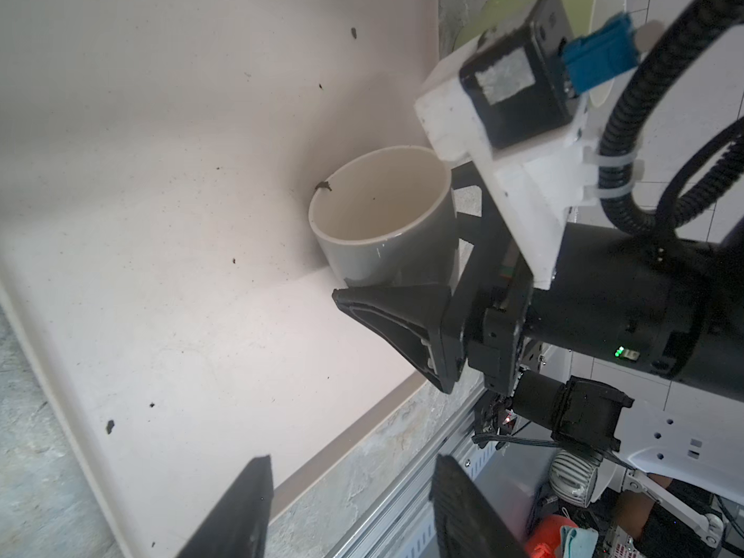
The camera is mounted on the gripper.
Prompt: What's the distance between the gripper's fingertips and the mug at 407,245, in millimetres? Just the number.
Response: 105

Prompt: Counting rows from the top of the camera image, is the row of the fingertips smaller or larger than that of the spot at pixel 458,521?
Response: smaller

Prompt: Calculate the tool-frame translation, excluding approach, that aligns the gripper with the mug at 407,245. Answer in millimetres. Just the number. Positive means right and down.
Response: 29, -20

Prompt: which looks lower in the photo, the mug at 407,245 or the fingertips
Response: the fingertips

